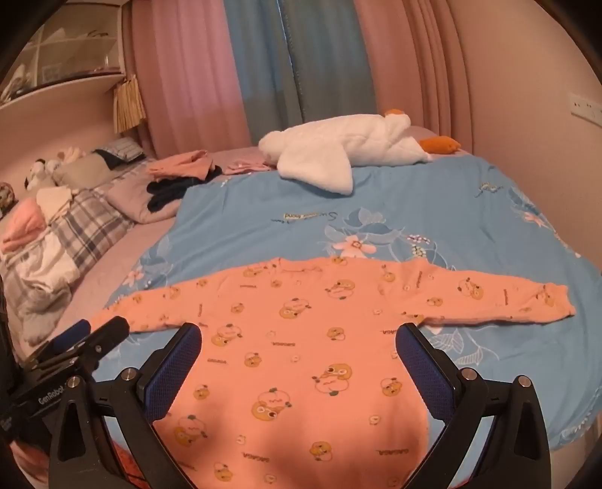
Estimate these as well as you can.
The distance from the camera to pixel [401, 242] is 444 mm.
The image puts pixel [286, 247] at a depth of 512 mm.
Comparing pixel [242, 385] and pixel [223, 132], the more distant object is pixel [223, 132].
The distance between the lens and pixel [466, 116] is 1020 mm.
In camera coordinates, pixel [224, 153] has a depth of 1288 mm.
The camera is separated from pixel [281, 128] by 1303 mm.
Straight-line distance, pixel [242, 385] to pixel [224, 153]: 1372 mm.
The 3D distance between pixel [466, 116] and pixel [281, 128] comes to 1251 mm.
